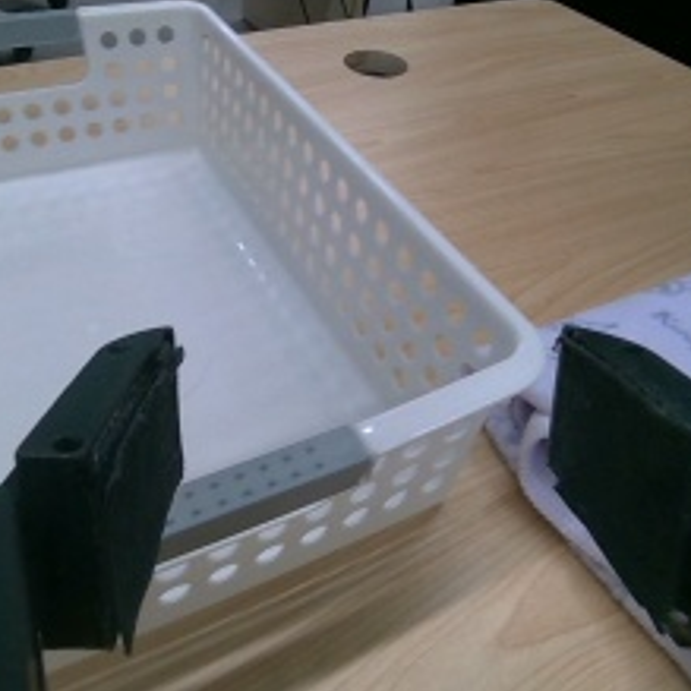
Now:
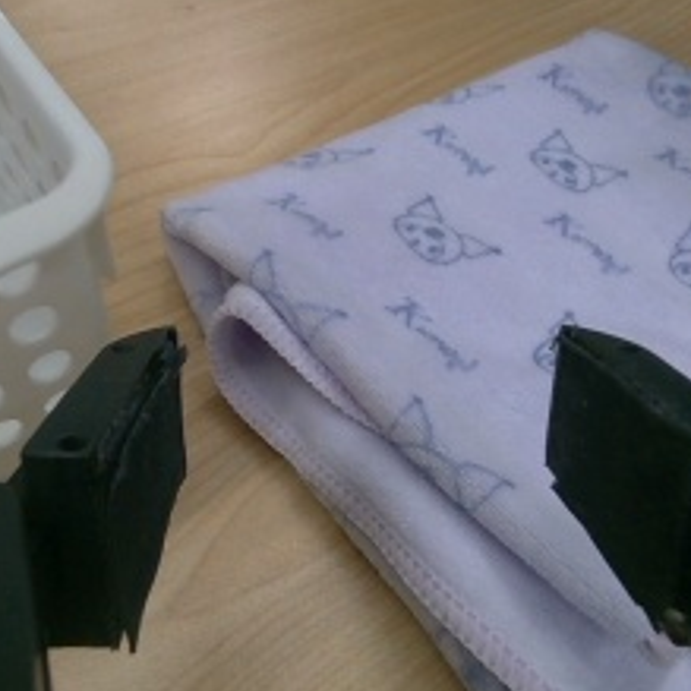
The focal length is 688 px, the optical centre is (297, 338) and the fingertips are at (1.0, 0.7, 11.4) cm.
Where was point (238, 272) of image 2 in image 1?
[540, 406]
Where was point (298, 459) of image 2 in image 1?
[587, 544]
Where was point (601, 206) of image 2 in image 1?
out of view
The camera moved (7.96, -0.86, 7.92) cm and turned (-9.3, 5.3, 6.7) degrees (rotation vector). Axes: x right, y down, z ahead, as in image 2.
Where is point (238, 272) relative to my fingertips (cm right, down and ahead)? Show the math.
In image 1: (540, 406)
Lens distortion: small
With the camera's turn undone = (540, 406) rotated by (9.3, -5.3, -6.7) degrees = (470, 270)
Disparity in x = 470 - 238 = 232 px
Pixels from centre = 470 - 297 = 173 px
Depth = (focal length × move right - pixels from centre × move ahead) / disparity = (688 × 7.96 - 173 × 7.92) / 232 = (5476.48 - 1370.16) / 232 = 4106.32 / 232 = 17.7 cm
Right of the camera = (x - centre x) × depth / focal length = (238 - 297) × 17.7 / 688 = -1.5 cm
Down from the camera = (y - centre y) × depth / focal length = (272 - 338) × 17.7 / 688 = -1.7 cm
Offset = (right, down, depth) - fingertips = (-1.5, -1.7, 17.7) - (1.0, 0.7, 11.4) = (-2.5, -2.4, 6.3) cm
Between the fingers? no
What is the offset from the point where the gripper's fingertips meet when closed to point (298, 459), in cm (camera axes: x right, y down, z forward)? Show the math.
In image 1: (587, 544)
Lens distortion: small
With the camera's turn undone = (587, 544) rotated by (9.3, -5.3, -6.7) degrees = (521, 393)
Disparity in x = 521 - 298 = 223 px
Pixels from centre = 521 - 297 = 224 px
Depth = (focal length × move right - pixels from centre × move ahead) / disparity = (688 × 7.96 - 224 × 7.92) / 223 = (5476.48 - 1774.08) / 223 = 3702.4 / 223 = 16.6 cm
Right of the camera = (x - centre x) × depth / focal length = (298 - 297) × 16.6 / 688 = 0.0 cm
Down from the camera = (y - centre y) × depth / focal length = (459 - 338) × 16.6 / 688 = 2.9 cm
Offset = (right, down, depth) - fingertips = (0.0, 2.9, 16.6) - (1.0, 0.7, 11.4) = (-1.0, 2.2, 5.2) cm
Between the fingers? no
